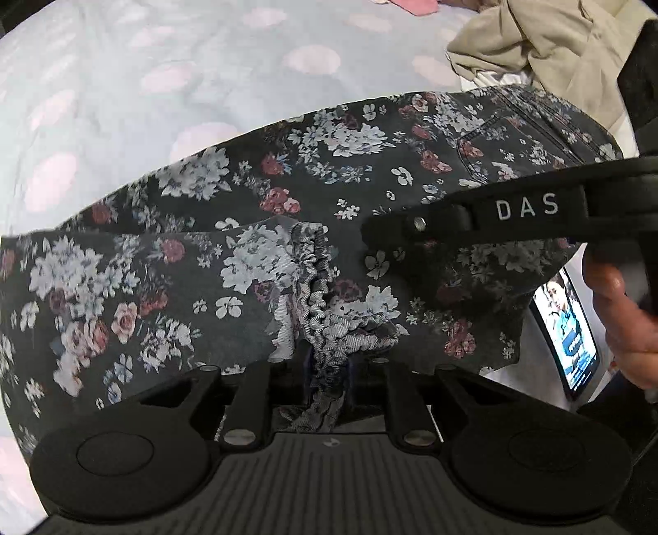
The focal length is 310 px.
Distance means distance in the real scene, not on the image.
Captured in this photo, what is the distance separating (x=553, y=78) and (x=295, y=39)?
350 millimetres

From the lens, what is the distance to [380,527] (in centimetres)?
3.8

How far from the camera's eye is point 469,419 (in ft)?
0.211

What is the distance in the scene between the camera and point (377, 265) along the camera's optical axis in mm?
190

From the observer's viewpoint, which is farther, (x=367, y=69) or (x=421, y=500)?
(x=367, y=69)

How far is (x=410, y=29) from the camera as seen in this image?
1.280 ft

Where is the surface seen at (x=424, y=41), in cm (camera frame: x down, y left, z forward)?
(-38.5, -15.1, 37.7)

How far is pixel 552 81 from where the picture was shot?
10.36 inches

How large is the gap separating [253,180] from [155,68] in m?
0.253

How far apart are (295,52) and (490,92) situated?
239 mm

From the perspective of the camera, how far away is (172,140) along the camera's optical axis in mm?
237

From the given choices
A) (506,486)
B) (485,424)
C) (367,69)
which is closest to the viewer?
(506,486)

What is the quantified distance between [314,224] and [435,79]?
0.307m

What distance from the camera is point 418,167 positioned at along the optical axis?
22.8 centimetres

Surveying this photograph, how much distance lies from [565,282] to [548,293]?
3.7 cm

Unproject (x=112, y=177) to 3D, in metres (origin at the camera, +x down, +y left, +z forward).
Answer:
(-0.089, 0.197, 0.215)

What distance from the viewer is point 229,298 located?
167 mm

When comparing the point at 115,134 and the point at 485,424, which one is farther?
the point at 115,134

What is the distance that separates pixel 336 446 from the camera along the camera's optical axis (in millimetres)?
61

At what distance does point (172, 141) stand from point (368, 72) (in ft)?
0.785

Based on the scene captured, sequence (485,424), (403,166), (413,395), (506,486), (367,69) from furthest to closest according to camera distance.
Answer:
(367,69), (403,166), (413,395), (485,424), (506,486)

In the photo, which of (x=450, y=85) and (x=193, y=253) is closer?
(x=193, y=253)

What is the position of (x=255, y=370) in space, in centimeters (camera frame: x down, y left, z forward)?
(3.1, 2.6, 9.8)
